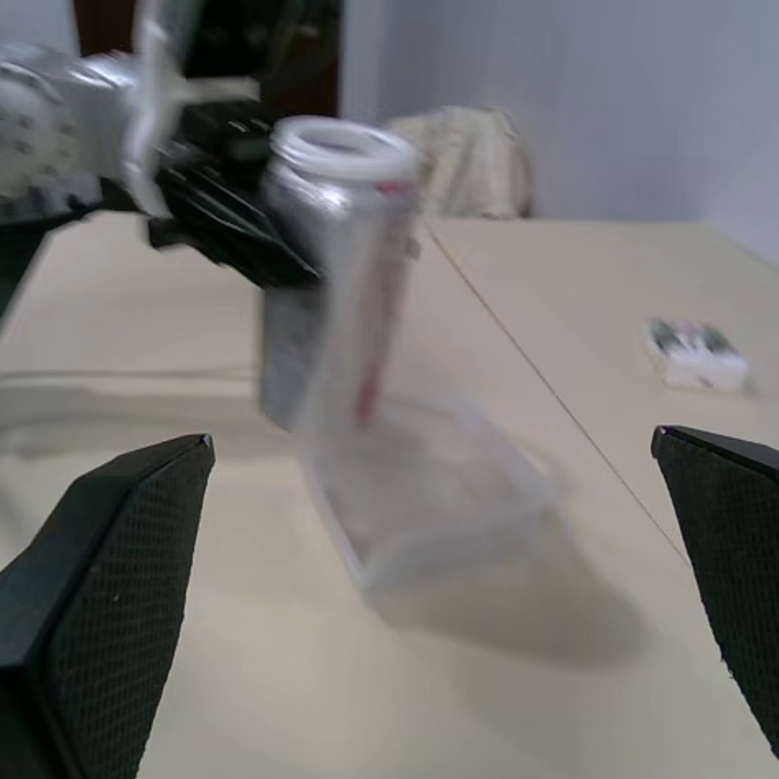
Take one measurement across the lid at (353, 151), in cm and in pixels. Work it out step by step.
Real size ~ 5.5 cm
Edge pixels: (272, 140), (417, 160)
Size in the image = sqrt((417 - 272)**2 + (160 - 140)**2) = 146 px
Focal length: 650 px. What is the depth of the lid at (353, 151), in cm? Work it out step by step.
Distance from the camera = focal length * real size / size in the image = 650 * 5.5 / 146 = 24.5 cm
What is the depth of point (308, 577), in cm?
30.3
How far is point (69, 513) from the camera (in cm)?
6.8
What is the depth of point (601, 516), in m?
0.36
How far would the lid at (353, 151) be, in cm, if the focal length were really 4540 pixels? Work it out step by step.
Distance from the camera = focal length * real size / size in the image = 4540 * 5.5 / 146 = 171.0 cm
